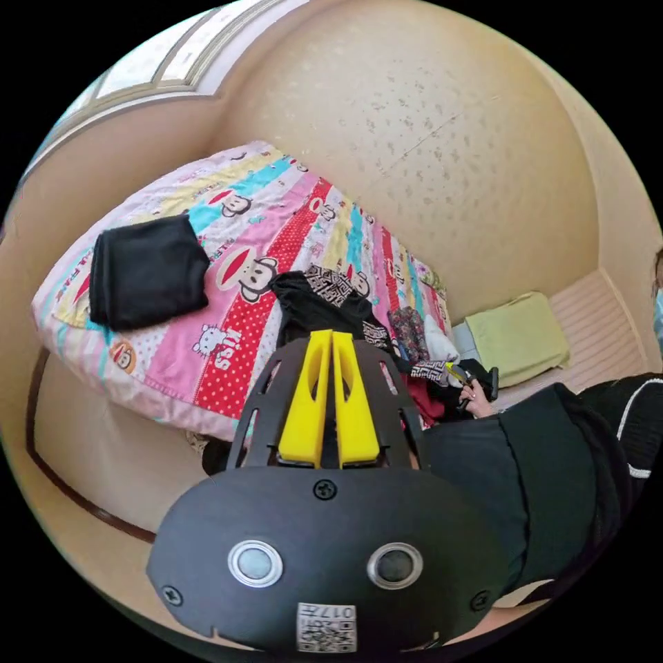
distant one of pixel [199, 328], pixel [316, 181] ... pixel [316, 181]
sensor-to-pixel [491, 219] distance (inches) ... 44.6
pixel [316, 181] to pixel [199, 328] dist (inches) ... 50.7
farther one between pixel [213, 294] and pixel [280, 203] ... pixel [280, 203]
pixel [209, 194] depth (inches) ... 20.5
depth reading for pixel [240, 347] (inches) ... 17.0
